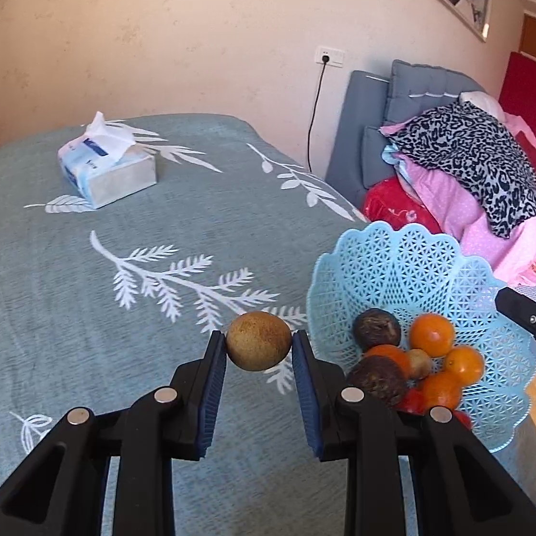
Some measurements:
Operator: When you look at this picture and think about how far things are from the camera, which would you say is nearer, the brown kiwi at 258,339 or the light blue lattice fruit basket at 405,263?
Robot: brown kiwi
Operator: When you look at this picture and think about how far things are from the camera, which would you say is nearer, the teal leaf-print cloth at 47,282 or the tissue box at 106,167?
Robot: teal leaf-print cloth
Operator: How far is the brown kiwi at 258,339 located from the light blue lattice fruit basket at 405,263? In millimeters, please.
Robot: 207
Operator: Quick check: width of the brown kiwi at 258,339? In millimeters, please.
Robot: 27
